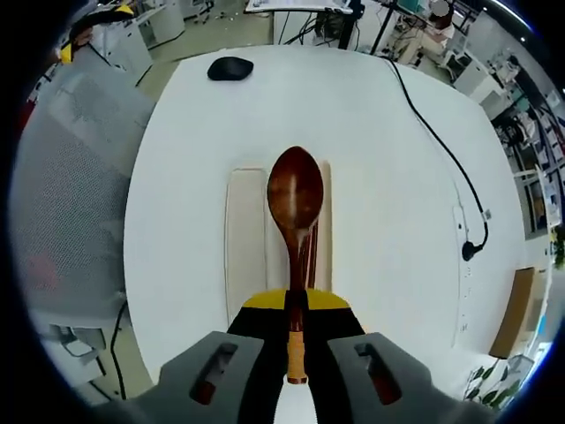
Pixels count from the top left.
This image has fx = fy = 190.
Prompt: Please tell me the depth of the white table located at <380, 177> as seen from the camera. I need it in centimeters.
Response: roughly 26.0cm

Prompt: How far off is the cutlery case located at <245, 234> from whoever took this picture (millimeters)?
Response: roughly 224mm

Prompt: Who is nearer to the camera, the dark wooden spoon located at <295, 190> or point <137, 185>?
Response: the dark wooden spoon located at <295, 190>

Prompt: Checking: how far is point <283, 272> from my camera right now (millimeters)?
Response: roughly 215mm

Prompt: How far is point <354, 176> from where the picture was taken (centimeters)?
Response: roughly 25.6cm

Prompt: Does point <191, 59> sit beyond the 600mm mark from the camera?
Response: no

